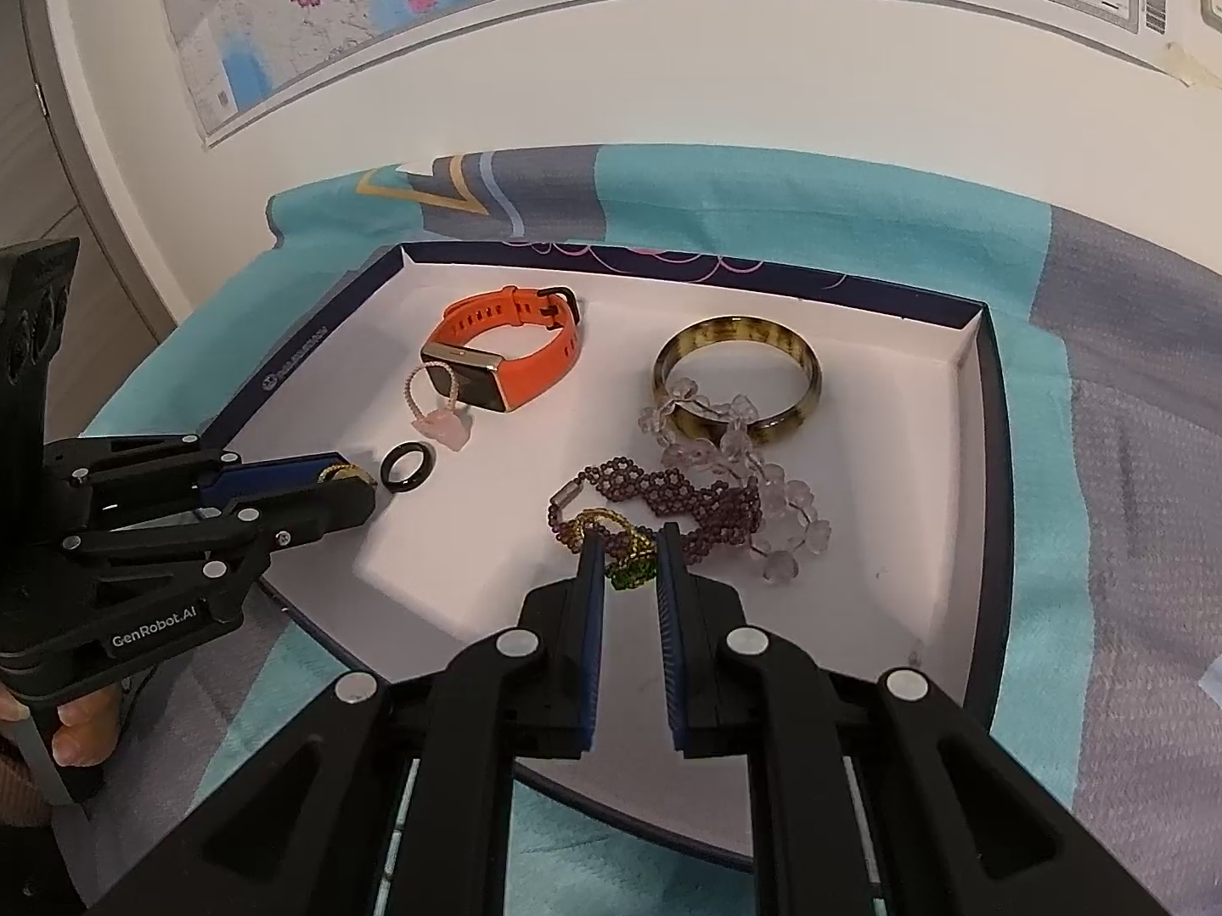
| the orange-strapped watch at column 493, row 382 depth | 18.7 cm |
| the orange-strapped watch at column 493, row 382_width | 5.2 cm |
